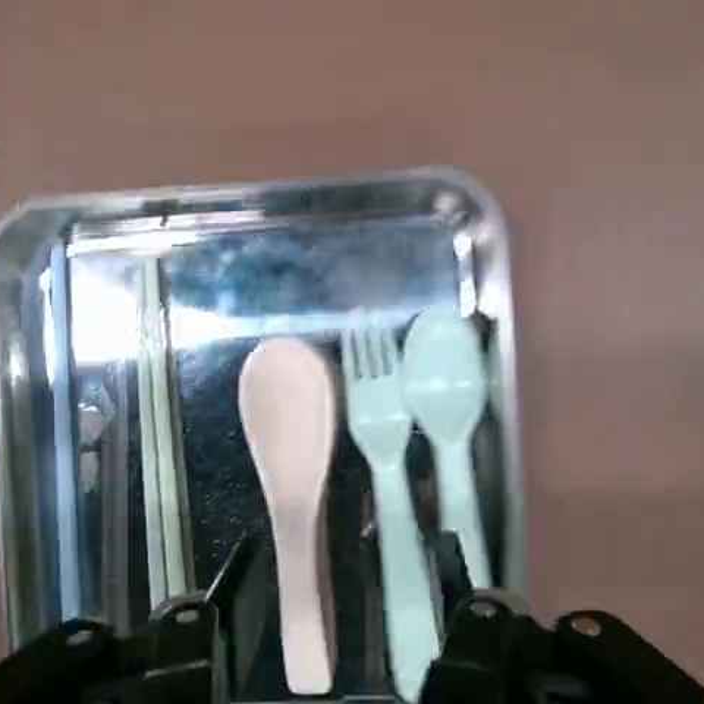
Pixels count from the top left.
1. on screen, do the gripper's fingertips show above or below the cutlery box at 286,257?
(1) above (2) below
(2) below
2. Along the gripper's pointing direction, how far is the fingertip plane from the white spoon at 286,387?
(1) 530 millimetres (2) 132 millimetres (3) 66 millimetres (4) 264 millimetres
(3) 66 millimetres
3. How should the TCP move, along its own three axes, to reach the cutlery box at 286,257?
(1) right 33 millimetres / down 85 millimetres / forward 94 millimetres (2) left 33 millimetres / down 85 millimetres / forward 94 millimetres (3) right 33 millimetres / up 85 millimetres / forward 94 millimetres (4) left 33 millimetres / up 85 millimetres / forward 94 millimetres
(4) left 33 millimetres / up 85 millimetres / forward 94 millimetres
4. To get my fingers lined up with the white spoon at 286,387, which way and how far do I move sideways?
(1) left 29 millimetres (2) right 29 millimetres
(1) left 29 millimetres
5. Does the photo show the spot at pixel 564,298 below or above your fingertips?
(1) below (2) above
(2) above
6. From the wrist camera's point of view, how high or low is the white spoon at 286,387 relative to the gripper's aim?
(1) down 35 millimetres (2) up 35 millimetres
(2) up 35 millimetres
